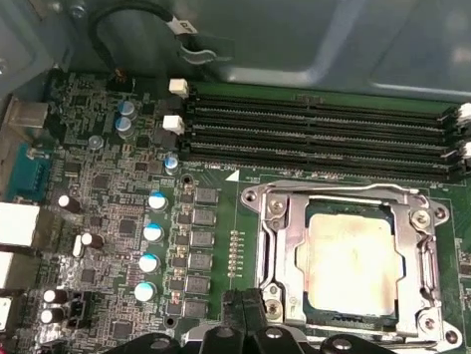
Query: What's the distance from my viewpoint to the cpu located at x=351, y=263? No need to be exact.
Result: About 7 in.
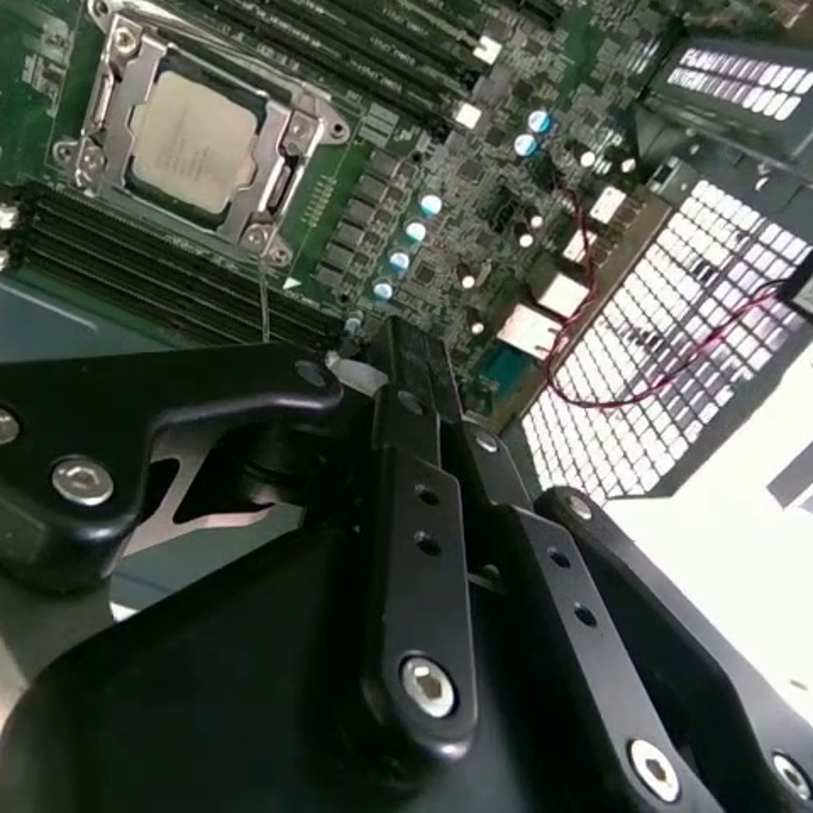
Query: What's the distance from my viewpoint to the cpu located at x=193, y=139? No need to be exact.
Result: About 10 in.
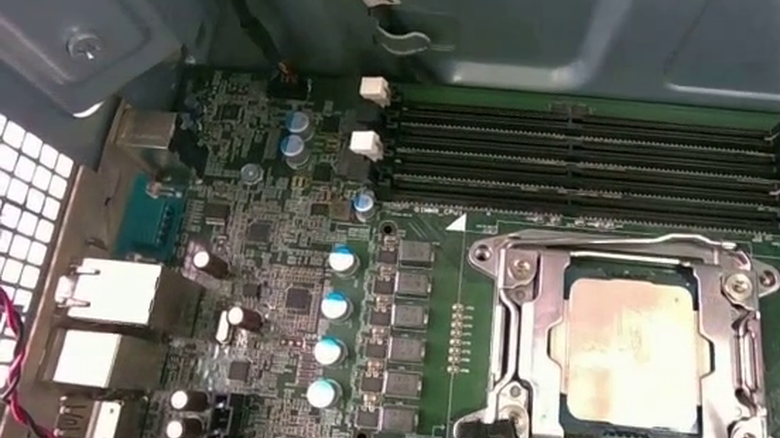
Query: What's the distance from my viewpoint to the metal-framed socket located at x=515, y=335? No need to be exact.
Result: About 7 in.
